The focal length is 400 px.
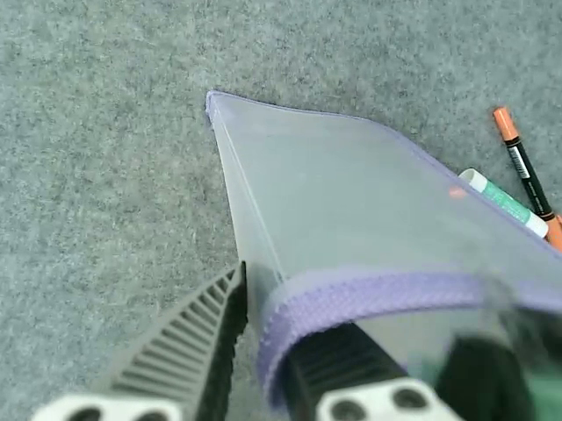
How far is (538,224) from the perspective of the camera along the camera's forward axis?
0.312m

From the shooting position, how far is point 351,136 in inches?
9.88

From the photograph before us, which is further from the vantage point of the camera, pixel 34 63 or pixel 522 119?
pixel 522 119

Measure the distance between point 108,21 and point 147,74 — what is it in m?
0.040

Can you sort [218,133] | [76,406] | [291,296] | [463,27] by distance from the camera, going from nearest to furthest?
[76,406]
[291,296]
[218,133]
[463,27]

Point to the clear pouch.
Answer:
(351, 193)

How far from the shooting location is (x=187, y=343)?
0.311ft

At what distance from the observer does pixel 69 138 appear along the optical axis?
25.2 cm

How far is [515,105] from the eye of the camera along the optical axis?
12.72 inches

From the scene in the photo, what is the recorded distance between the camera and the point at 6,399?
0.817ft

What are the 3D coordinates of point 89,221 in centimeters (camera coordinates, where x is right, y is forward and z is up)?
(-12.3, 25.6, -0.7)

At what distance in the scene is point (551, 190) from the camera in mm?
335

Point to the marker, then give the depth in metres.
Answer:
[522,167], 0.318 metres

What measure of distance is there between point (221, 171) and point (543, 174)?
26.8 cm

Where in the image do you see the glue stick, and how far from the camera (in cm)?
(506, 202), 30.4 cm

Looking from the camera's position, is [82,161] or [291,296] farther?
[82,161]

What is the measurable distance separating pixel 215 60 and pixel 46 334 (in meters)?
0.210

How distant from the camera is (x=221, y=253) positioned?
27.6 centimetres

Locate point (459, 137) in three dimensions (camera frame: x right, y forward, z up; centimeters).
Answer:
(14.1, 31.3, 5.8)

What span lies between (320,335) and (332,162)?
12.7 centimetres
